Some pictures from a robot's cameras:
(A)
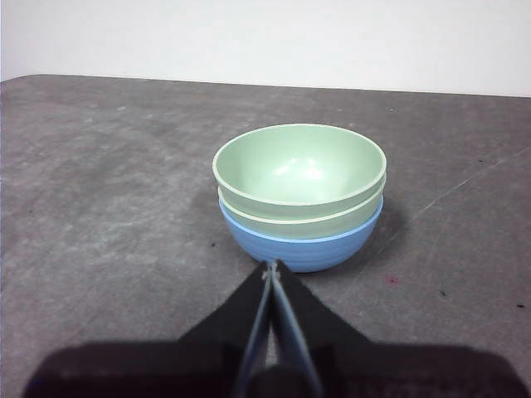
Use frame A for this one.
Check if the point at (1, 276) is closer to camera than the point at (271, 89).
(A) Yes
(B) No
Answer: (A)
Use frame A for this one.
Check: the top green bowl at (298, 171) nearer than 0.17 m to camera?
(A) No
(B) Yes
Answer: (A)
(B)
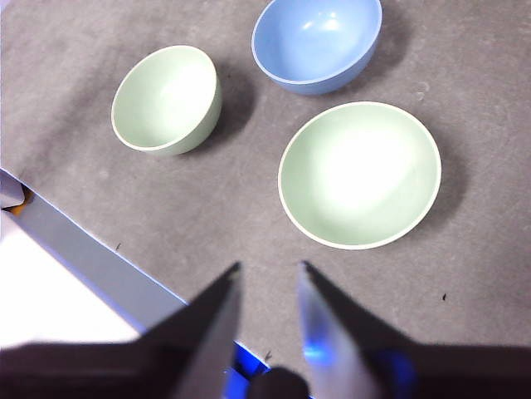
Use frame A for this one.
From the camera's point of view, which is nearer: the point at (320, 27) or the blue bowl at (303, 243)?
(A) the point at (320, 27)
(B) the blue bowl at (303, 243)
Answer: (B)
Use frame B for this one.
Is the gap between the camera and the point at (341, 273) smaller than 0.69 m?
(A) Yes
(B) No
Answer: (A)
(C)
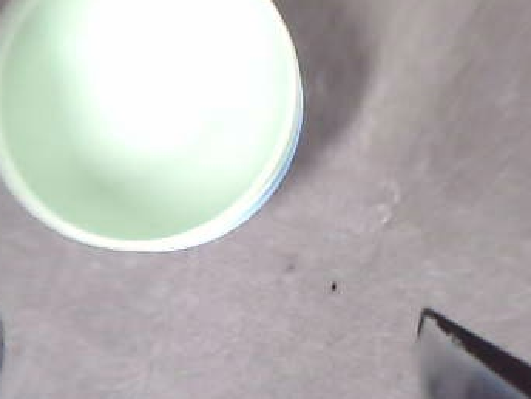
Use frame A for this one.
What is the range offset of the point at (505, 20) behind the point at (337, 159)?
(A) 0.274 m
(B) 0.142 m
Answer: (A)
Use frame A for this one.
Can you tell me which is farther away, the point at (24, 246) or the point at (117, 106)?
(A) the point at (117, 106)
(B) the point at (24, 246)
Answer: (A)
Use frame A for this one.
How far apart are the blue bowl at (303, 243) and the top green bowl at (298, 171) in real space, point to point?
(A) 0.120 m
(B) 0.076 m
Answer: (A)
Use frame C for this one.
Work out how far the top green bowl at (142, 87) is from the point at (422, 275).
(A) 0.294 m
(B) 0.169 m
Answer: (B)
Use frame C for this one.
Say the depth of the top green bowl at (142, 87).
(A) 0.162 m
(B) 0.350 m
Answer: (B)
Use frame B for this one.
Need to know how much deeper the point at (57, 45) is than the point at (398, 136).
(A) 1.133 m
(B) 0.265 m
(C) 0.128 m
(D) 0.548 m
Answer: (B)
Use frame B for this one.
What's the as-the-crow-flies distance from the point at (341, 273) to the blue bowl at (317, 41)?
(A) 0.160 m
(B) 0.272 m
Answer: (B)
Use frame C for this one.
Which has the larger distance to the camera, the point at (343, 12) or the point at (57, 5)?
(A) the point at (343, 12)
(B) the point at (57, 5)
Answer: (A)
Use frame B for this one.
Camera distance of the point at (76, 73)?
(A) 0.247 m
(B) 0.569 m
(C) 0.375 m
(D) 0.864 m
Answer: (B)
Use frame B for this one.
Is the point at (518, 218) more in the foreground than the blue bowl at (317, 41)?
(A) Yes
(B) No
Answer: (A)
